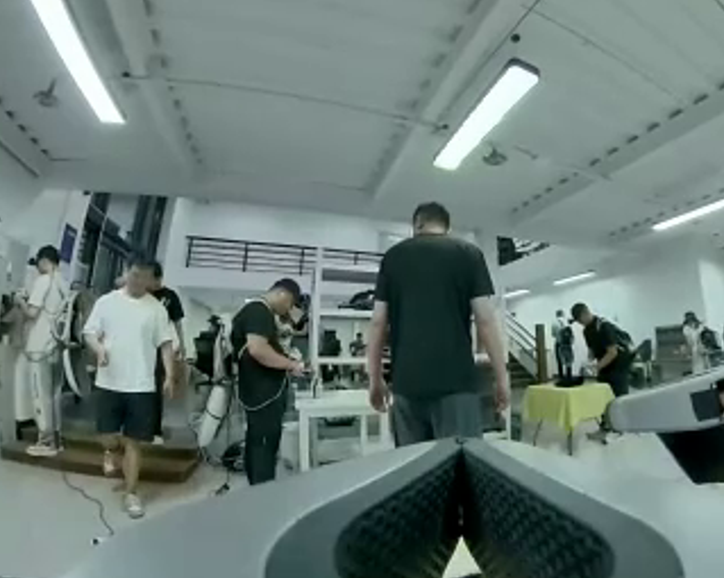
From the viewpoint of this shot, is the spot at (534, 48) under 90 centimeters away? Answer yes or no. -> No
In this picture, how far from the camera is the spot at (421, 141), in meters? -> 2.684 meters
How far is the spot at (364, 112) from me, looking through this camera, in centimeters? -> 261.3 centimeters
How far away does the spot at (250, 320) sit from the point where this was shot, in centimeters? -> 228.9 centimeters
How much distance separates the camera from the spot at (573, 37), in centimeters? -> 156.4 centimeters
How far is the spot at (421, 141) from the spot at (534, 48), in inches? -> 45.9 inches
